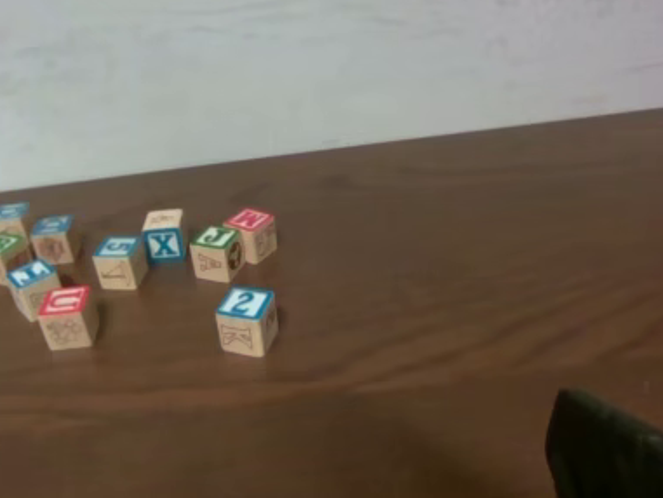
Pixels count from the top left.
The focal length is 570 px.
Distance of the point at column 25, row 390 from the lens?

~327 millimeters.

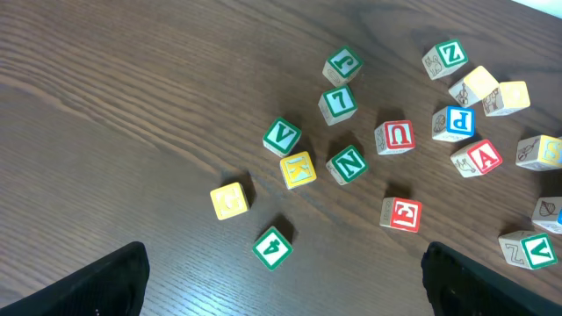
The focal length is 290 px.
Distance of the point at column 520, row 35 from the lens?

~356 millimeters.

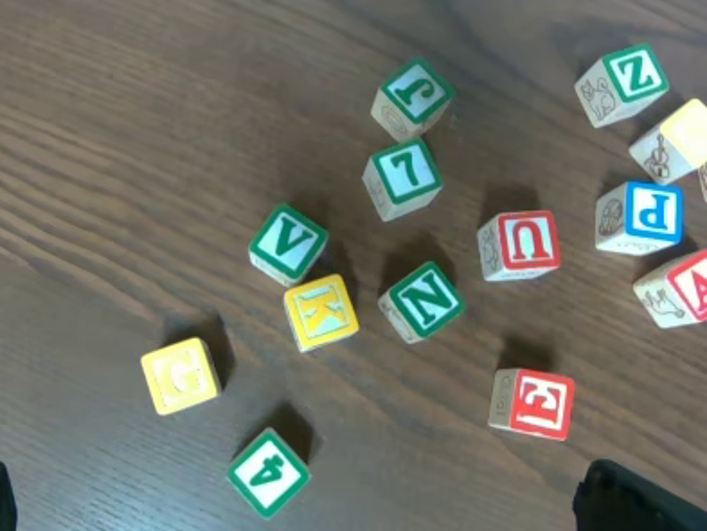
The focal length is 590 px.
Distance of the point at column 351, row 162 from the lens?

~338 millimeters.

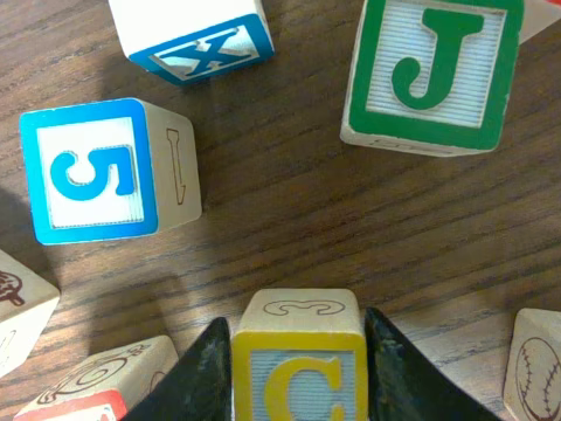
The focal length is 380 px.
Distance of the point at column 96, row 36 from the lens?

~112 millimeters.

